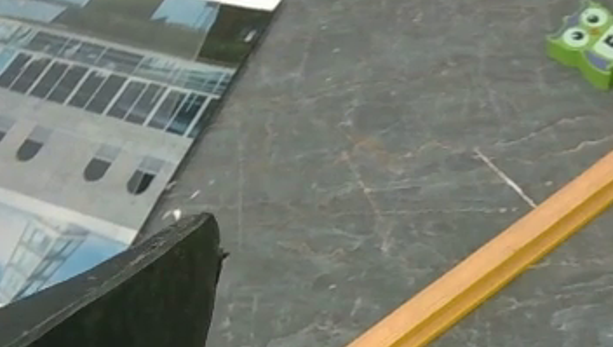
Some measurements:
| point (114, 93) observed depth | 58.5cm. |
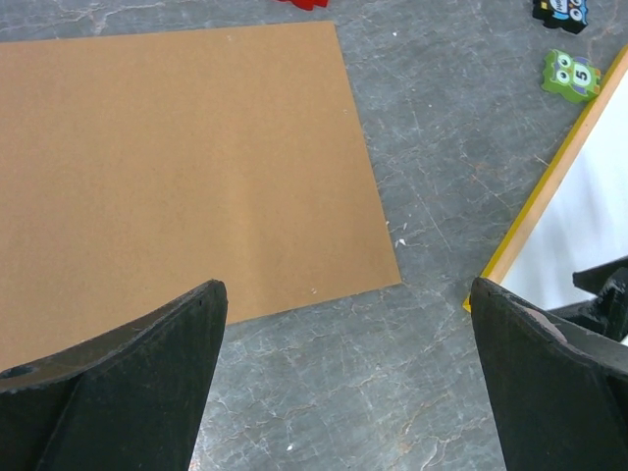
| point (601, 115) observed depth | 49.2cm. |
